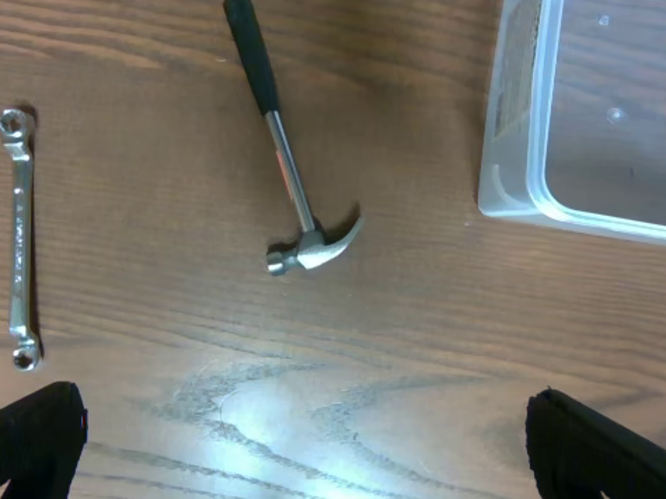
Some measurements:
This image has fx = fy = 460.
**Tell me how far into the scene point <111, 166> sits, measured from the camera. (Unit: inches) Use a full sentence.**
In camera coordinates, point <111, 166> has a depth of 11.4 inches.

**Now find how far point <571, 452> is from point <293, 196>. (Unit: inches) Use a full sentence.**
The distance of point <293, 196> from point <571, 452> is about 9.1 inches.

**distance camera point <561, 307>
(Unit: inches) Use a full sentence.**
From the lens, point <561, 307> is about 12.1 inches away.

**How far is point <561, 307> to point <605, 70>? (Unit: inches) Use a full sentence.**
Going straight from point <561, 307> to point <605, 70> covers 6.4 inches.

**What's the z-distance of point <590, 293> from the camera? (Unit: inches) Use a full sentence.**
In camera coordinates, point <590, 293> has a depth of 12.1 inches.

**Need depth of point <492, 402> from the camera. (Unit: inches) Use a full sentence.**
Point <492, 402> appears at a camera distance of 11.8 inches.

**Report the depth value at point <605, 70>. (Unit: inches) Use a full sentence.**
Point <605, 70> appears at a camera distance of 12.3 inches.

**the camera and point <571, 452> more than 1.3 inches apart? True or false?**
True.

